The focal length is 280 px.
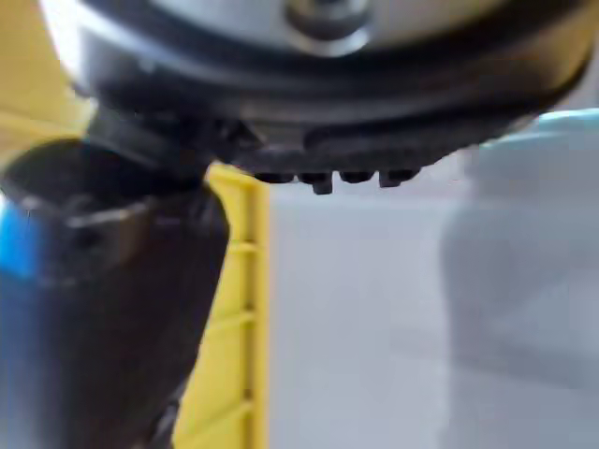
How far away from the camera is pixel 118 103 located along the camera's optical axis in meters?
0.06

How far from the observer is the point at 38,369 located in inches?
2.45

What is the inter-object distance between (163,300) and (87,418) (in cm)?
3.2

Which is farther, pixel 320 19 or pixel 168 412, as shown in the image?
pixel 168 412

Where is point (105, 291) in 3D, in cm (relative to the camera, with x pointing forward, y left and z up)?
(6.3, 4.4, -1.3)

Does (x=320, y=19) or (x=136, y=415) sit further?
(x=136, y=415)

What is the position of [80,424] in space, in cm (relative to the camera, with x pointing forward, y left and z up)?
(6.6, 5.3, -4.6)

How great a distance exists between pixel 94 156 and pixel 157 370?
0.06 meters

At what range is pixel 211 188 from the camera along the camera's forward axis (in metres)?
0.07

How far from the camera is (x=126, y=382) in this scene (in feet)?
0.23

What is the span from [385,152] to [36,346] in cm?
9.0

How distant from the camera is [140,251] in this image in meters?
0.06

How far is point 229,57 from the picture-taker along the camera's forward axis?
4.9cm

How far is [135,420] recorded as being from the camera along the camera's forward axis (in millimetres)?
74

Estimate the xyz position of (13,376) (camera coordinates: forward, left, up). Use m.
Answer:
(0.062, 0.065, -0.033)

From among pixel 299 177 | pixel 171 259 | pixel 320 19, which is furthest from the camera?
pixel 299 177

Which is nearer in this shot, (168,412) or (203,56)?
(203,56)

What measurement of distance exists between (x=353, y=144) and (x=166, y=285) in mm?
56

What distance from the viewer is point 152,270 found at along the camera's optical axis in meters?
0.07

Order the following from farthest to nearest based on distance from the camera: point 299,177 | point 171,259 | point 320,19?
point 299,177 > point 171,259 > point 320,19

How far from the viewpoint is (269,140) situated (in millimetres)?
64

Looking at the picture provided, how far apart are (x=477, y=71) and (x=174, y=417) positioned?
112 millimetres
